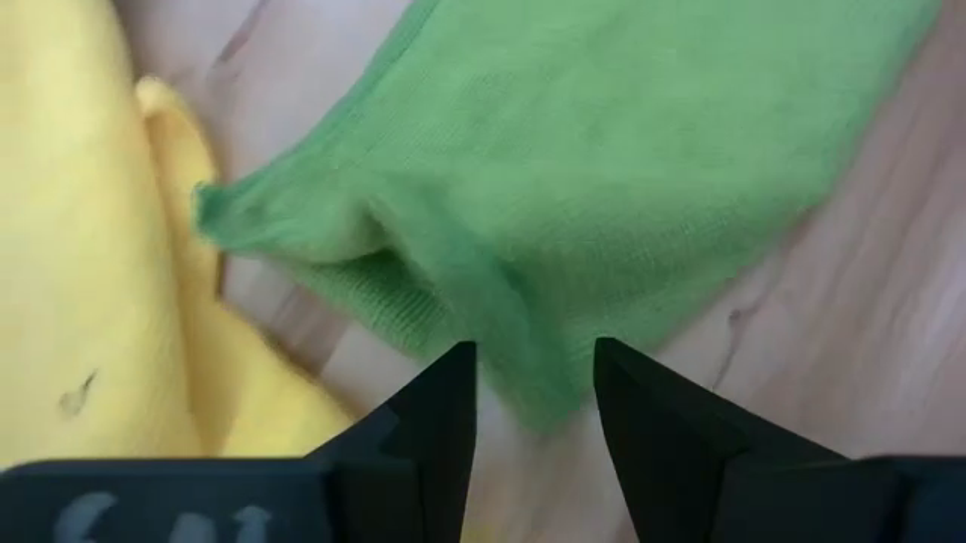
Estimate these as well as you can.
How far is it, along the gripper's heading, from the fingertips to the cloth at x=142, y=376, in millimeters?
About 25 millimeters along the axis.

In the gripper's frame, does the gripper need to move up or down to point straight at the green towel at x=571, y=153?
It's up in the gripper's frame.

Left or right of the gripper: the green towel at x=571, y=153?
Right, no doubt.

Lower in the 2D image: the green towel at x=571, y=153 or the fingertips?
The fingertips are lower in the 2D image.

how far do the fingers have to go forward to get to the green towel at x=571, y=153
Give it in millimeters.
About 50 millimeters, forward only.

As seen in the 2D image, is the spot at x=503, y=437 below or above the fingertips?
The spot at x=503, y=437 appears below the fingertips in the 2D image.

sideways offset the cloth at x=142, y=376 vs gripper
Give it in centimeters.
It's 11.0 centimeters left.

